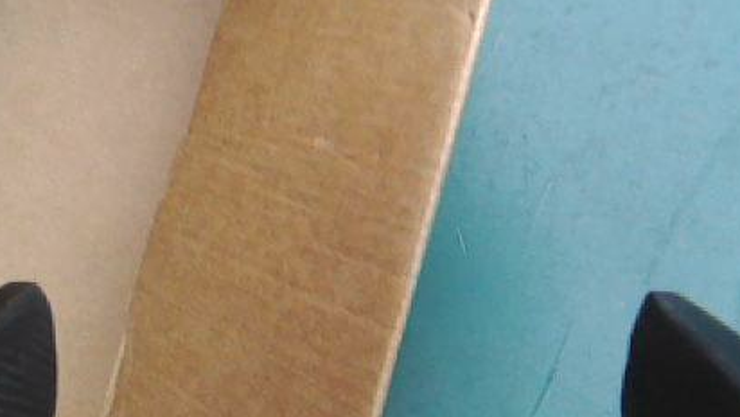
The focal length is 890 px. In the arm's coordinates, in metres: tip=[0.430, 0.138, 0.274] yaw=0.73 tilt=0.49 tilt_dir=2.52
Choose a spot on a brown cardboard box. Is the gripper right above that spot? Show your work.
Brown cardboard box: at (29, 9)
Spot straight below the gripper: (370, 307)
Offset right in the picture ~ -0.135 m
Offset up in the picture ~ 0.092 m
Picture right, in the arm's axes = (cos(yaw), sin(yaw)) = (cos(0.73), sin(0.73)) = (0.745, 0.667)
Picture up, in the arm's axes = (-sin(yaw), cos(yaw)) = (-0.667, 0.745)
Move = offset right * picture right + offset up * picture up = -0.135 * (0.745, 0.667) + 0.092 * (-0.667, 0.745) = (-0.162, -0.022) m
New position = tip + move = (0.430, 0.138) + (-0.162, -0.022) = (0.268, 0.116) m
Distance to move = sqrt((-0.162)**2 + (-0.022)**2) = 0.163 m
Lined up (within 0.02 m)? 0.163 >= 0.02, so no
